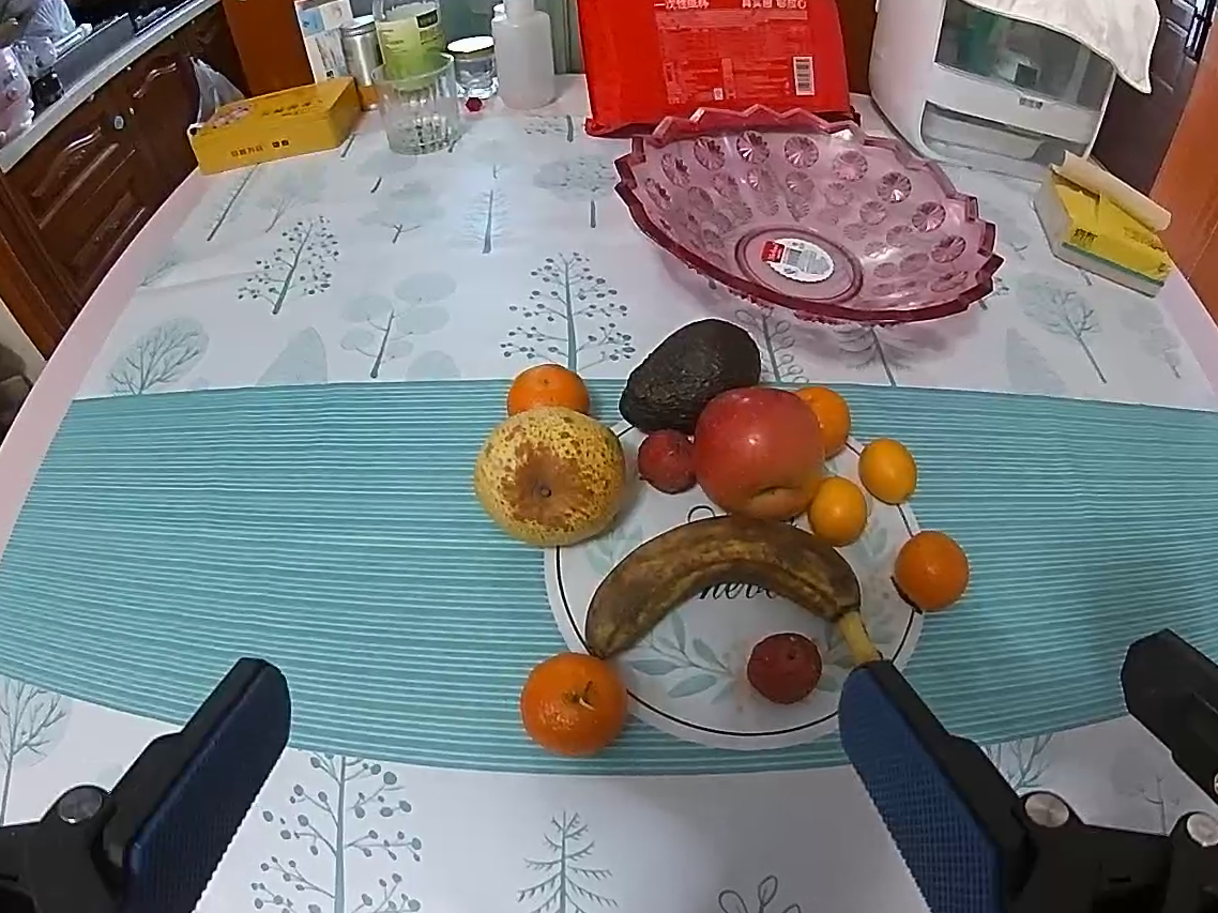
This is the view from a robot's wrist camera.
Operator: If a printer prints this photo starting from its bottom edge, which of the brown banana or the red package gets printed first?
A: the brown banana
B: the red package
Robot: A
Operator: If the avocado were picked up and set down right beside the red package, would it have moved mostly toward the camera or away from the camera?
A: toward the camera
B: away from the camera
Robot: B
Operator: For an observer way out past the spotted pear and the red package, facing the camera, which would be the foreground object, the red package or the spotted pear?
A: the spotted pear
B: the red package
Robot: B
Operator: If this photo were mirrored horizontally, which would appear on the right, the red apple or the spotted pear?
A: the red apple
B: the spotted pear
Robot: B
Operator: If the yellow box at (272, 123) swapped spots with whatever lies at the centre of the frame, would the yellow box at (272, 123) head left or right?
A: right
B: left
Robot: A
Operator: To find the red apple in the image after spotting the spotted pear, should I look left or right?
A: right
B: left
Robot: A
